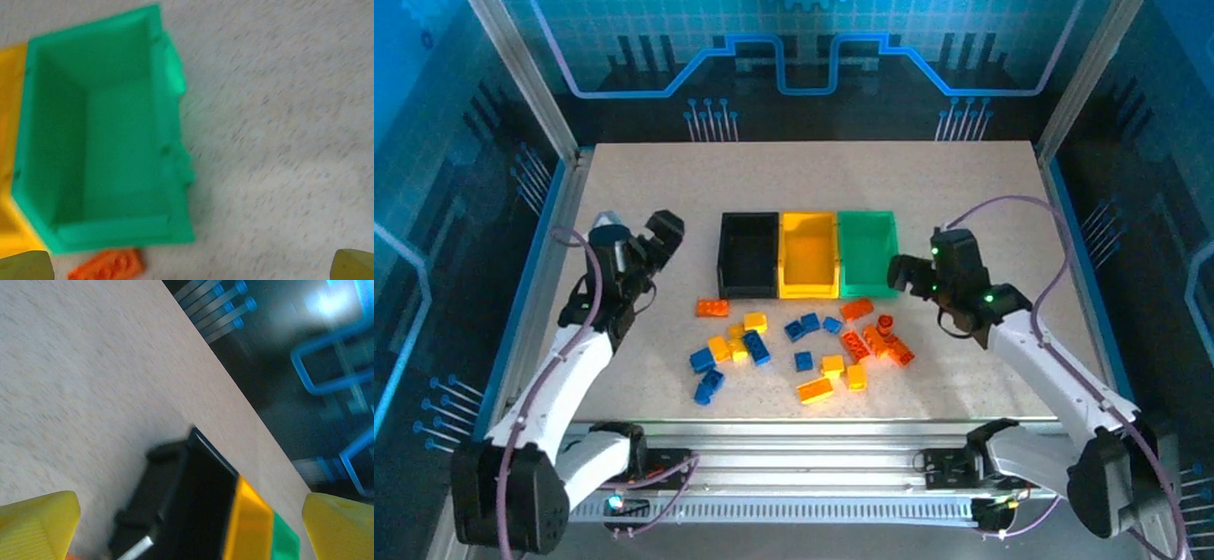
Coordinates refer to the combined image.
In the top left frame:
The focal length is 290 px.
The remaining forward travel before the fingers are even with the green bin at [98, 133] is 20.4 centimetres.
The remaining forward travel before the fingers are even with the flat orange brick at [105, 275] is 10.5 centimetres.
Aligning the claw with the flat orange brick at [105, 275] in the gripper's own frame takes 7.0 centimetres to the left and 12.4 centimetres down.
With respect to the fingers, the green bin at [98, 133] is located on the left.
